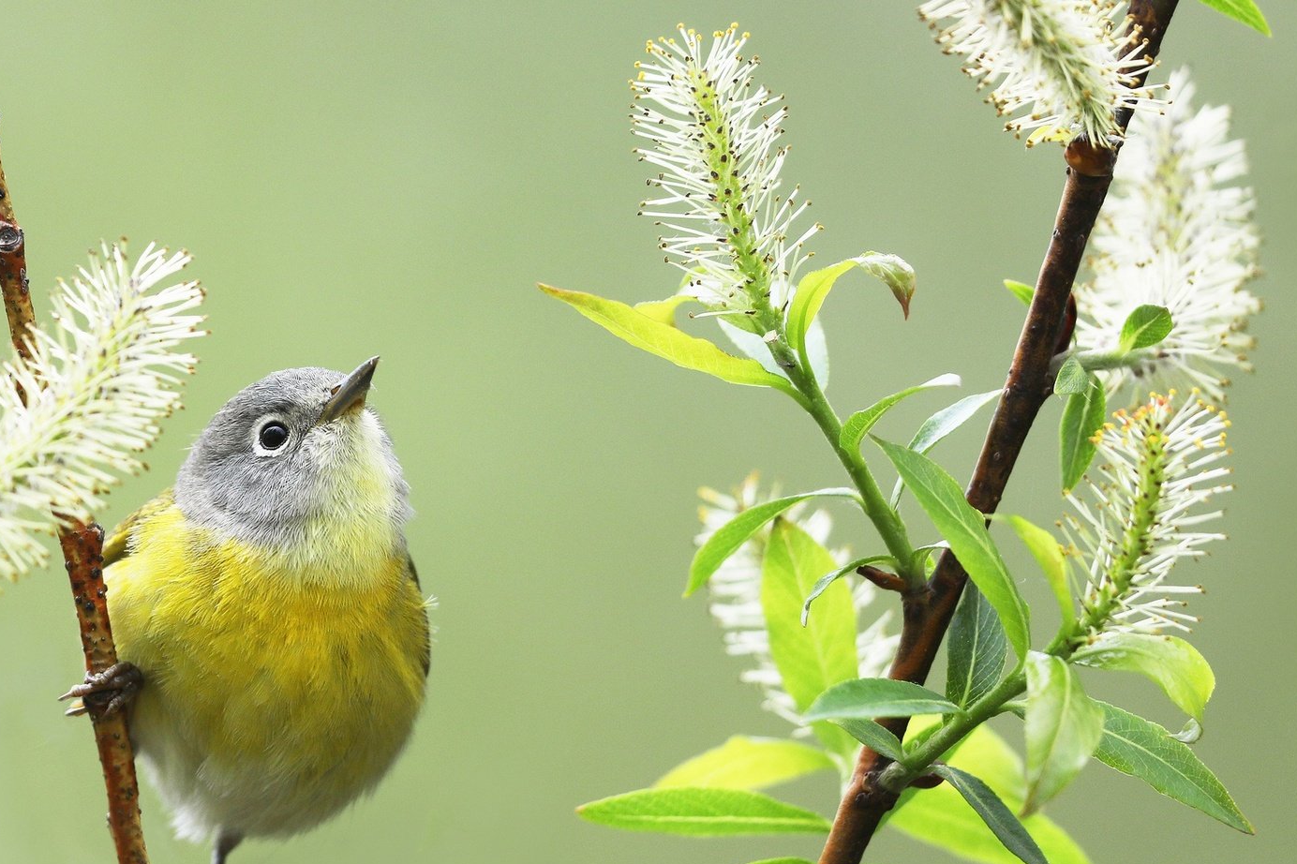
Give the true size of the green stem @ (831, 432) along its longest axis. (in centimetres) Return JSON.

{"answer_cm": 4.4}

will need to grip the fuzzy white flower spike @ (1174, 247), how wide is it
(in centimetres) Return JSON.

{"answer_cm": 2.4}

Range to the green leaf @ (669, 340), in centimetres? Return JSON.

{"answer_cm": 28.5}

